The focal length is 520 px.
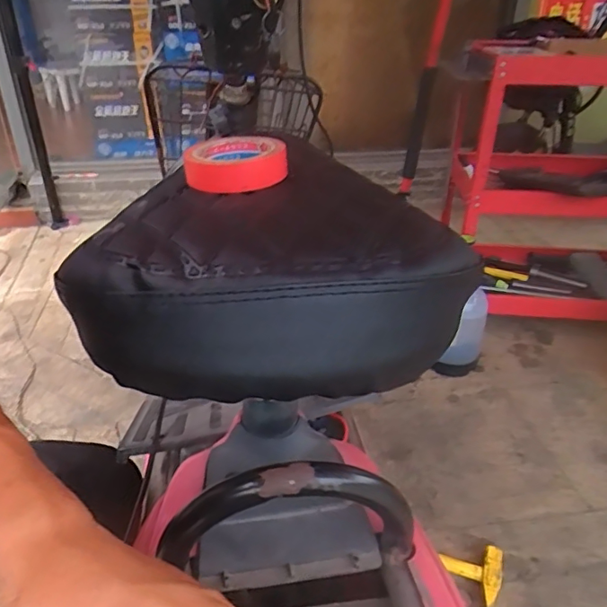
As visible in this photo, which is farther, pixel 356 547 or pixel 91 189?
pixel 91 189

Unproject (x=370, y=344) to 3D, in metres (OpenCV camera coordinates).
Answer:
(0.028, 0.017, 0.223)

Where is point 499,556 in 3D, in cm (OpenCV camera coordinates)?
(32.8, 42.2, 87.6)

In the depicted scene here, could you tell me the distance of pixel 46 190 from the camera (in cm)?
191.3

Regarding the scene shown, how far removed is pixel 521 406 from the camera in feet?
4.154

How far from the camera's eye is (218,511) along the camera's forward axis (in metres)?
0.281

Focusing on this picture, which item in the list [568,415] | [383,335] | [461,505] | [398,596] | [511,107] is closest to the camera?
[383,335]

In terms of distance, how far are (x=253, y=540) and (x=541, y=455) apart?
0.983 metres

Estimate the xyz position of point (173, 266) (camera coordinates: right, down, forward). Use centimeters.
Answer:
(-5.3, -1.5, 21.6)

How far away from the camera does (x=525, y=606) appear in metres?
0.836

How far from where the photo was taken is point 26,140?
6.054 ft

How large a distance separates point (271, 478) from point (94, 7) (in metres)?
1.866

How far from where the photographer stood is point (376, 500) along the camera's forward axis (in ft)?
0.958

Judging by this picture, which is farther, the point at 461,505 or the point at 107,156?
the point at 107,156

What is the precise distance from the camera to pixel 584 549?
92.9cm

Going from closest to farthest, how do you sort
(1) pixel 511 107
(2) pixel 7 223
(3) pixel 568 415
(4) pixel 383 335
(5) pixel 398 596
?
(4) pixel 383 335 < (5) pixel 398 596 < (3) pixel 568 415 < (2) pixel 7 223 < (1) pixel 511 107

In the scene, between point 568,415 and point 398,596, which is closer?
point 398,596

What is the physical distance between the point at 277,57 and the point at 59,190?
62.03 inches

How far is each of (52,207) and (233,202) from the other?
1899 millimetres

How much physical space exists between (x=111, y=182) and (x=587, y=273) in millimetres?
1667

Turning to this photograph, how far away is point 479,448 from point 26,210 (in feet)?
5.685

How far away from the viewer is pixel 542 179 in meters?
1.362

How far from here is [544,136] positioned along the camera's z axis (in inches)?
92.70
